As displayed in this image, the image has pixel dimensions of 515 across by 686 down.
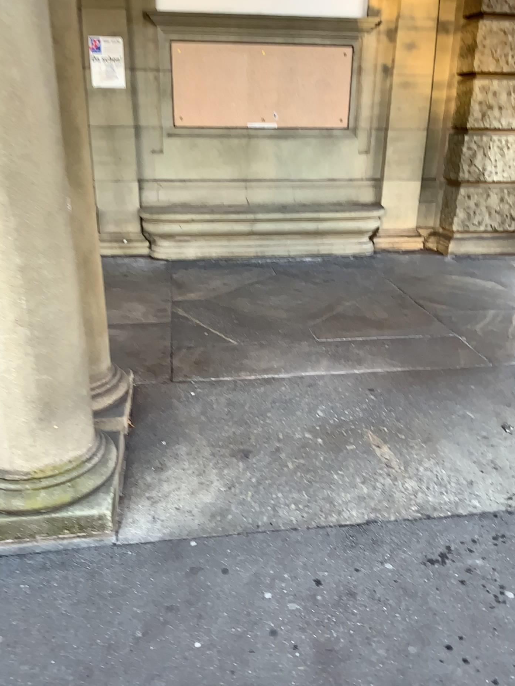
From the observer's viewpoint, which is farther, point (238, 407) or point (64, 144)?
point (238, 407)

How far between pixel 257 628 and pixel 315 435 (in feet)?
3.80

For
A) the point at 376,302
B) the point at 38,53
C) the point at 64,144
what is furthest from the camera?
the point at 376,302

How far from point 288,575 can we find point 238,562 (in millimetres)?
185

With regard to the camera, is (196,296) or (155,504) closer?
(155,504)

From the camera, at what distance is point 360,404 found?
3.14 metres

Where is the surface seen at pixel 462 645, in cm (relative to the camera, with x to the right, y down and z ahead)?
(62, 92, 178)

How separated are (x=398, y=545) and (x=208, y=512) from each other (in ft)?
2.43

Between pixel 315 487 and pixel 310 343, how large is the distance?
5.01 feet

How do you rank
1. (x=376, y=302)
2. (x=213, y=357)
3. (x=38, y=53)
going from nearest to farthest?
(x=38, y=53)
(x=213, y=357)
(x=376, y=302)

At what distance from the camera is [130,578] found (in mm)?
2011

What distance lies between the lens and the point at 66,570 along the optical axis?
2043 millimetres

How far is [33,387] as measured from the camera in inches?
80.2

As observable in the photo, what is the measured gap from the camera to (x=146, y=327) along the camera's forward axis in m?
4.20

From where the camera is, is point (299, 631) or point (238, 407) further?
point (238, 407)

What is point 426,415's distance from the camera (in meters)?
3.04

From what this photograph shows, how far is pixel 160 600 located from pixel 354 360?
2.09m

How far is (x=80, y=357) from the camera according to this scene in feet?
6.93

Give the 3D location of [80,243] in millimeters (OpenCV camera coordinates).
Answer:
(-678, -379, 2243)

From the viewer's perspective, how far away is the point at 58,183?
186cm

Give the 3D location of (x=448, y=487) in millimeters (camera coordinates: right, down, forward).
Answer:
(812, 614, 2490)

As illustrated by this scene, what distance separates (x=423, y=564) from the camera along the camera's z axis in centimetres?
208

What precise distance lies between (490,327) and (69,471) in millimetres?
3133
